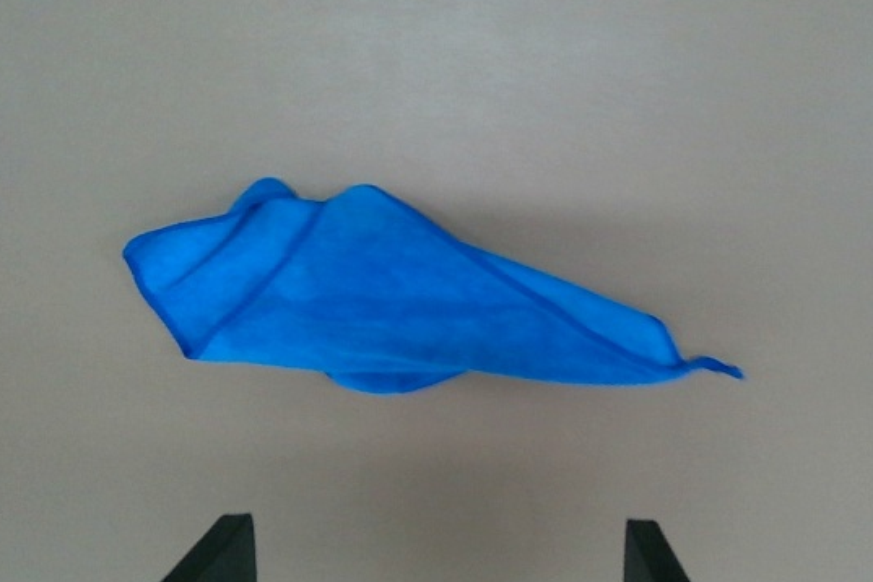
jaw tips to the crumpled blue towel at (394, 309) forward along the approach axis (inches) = 10.7
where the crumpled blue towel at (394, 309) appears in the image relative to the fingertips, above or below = above
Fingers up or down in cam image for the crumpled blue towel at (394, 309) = up
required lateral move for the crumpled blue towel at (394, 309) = left
